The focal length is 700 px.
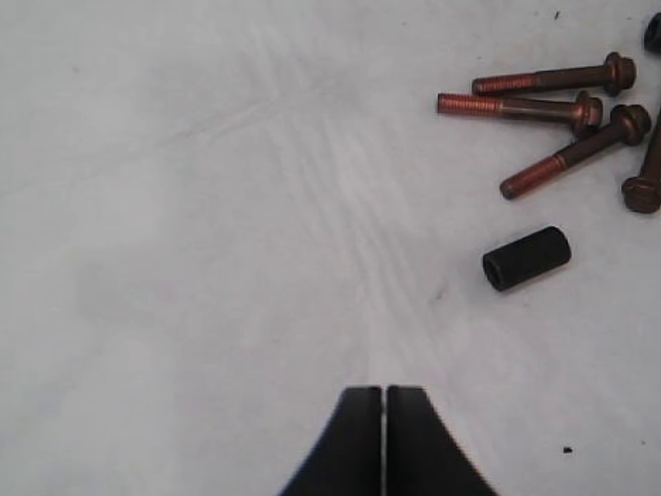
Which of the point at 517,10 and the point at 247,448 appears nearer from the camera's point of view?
the point at 247,448

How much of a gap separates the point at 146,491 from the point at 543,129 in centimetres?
22.1

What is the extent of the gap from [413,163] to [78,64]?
0.148 metres

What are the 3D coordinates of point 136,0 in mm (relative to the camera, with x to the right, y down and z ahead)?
(-84, -108, 314)

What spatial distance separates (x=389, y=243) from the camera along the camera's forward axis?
0.292 meters

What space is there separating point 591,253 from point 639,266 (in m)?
0.021

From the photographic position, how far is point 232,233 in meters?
0.291

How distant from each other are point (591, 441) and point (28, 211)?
0.799ft

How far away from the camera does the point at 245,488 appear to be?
267 mm

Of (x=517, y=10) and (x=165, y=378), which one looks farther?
(x=517, y=10)

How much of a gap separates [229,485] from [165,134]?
0.144 meters

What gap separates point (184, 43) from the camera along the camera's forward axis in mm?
310

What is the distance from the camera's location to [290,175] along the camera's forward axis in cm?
29.8

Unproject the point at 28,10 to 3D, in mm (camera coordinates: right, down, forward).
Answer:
(-128, -101, 311)

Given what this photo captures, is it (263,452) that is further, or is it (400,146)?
(400,146)

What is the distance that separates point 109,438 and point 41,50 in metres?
0.164

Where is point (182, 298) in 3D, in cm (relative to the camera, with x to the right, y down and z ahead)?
(-5.9, 2.0, 28.4)

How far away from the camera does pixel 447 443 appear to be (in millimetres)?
94

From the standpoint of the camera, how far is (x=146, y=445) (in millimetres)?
270

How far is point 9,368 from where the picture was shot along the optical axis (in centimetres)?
27.5

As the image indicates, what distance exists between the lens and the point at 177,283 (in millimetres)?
285
